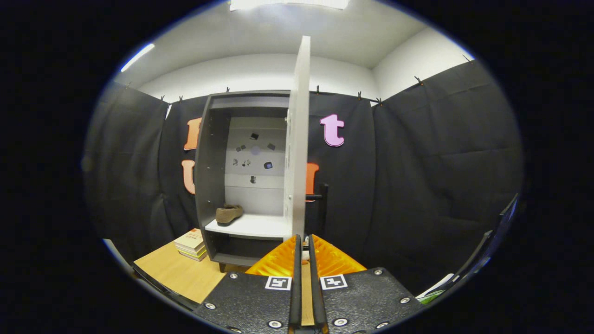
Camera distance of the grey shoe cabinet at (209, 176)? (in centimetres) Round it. 55 centimeters
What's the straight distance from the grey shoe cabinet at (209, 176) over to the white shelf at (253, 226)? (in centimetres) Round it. 30 centimeters
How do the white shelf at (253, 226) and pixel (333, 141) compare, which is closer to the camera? The white shelf at (253, 226)
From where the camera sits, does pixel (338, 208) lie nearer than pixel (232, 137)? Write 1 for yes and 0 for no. 0
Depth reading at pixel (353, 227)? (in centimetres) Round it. 100 centimeters
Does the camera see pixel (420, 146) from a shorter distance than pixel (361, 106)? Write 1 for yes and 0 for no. 1
